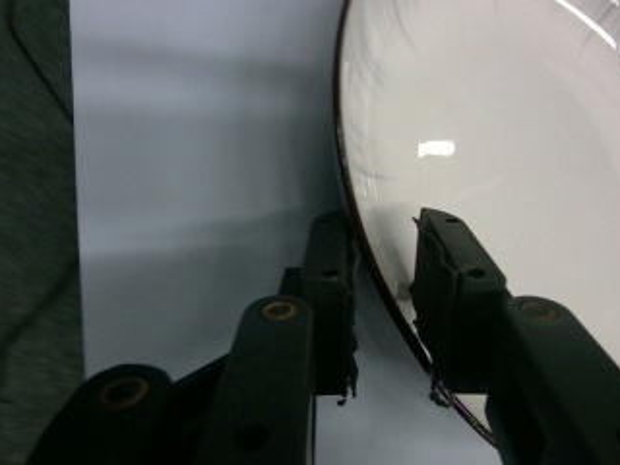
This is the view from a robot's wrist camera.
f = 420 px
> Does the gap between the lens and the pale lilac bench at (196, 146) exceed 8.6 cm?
Yep.
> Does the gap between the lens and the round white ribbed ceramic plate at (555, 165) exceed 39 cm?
Nope.
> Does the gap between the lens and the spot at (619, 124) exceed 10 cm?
Yep.
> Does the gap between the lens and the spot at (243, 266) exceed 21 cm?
Nope.
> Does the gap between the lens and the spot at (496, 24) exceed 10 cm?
Yep.
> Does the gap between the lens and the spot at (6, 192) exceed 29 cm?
Yep.
